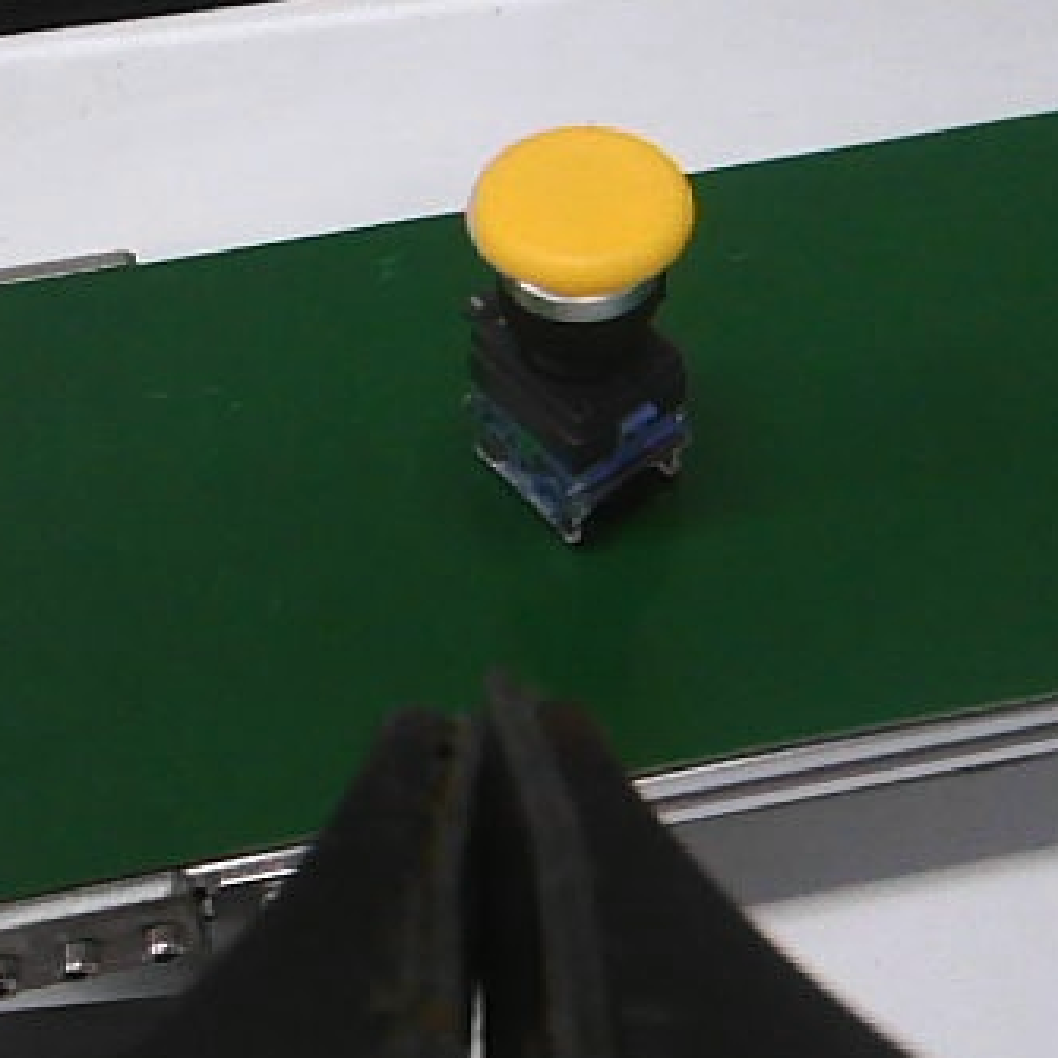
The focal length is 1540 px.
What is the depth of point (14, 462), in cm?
32.6
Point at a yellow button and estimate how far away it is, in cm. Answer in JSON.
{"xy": [579, 210], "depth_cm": 25.0}
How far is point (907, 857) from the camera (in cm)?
34.0
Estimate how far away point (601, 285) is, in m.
0.246
